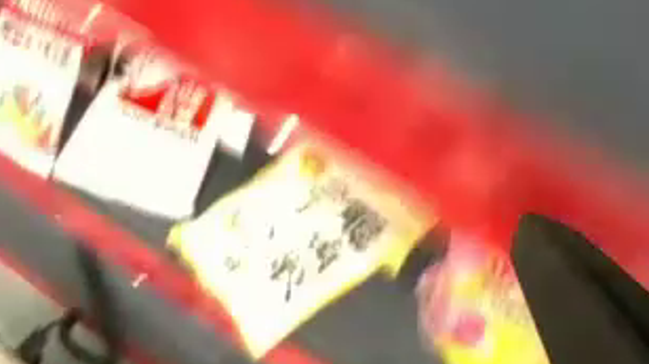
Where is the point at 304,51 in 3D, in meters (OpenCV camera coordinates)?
(-0.007, -0.037, 0.207)

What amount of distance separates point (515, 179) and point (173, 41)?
0.111 meters

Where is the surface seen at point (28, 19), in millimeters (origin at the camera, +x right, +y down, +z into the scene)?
(-262, -145, 591)

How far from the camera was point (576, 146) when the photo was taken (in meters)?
0.192

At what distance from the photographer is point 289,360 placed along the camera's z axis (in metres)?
0.571

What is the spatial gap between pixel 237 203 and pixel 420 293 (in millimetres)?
165

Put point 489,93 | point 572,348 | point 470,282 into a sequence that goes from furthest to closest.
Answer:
point 470,282, point 489,93, point 572,348

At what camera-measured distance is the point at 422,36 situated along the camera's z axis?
19.7 centimetres

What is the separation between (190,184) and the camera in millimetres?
576

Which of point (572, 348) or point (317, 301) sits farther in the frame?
point (317, 301)

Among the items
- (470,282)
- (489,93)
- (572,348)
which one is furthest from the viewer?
(470,282)

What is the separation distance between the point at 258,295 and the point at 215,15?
1.186 feet

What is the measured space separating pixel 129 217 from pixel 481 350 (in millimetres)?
316

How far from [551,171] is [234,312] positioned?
385 millimetres

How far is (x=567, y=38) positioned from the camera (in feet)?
0.653

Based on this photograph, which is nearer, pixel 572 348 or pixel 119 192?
pixel 572 348

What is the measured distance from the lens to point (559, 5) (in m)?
0.203

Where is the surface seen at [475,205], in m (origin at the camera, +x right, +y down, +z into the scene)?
(0.042, 0.007, 0.211)

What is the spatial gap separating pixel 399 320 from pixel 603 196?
39.4 centimetres

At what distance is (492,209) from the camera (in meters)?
0.209

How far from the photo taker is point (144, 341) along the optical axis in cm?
94.5

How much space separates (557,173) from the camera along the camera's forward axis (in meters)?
0.195

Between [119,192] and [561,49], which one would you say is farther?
[119,192]
